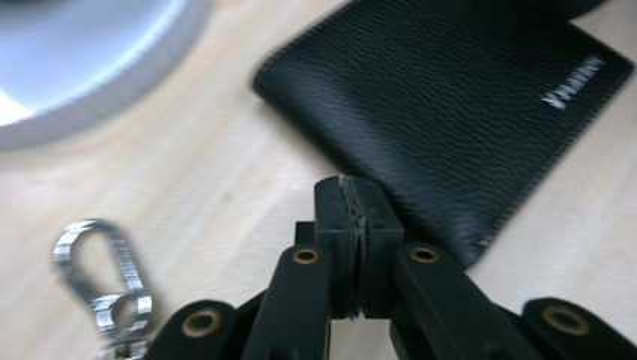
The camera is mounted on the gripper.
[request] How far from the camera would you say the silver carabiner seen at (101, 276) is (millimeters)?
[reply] Depth: 112mm.
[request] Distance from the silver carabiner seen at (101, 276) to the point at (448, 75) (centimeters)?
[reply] The distance is about 14.2cm.
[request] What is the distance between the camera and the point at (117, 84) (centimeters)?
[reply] It's 12.7cm away.
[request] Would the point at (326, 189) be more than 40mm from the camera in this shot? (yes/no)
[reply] Yes
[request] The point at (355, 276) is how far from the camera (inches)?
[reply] It's about 3.0in away.
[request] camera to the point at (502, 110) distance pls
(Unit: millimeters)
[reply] Estimated at 114mm.
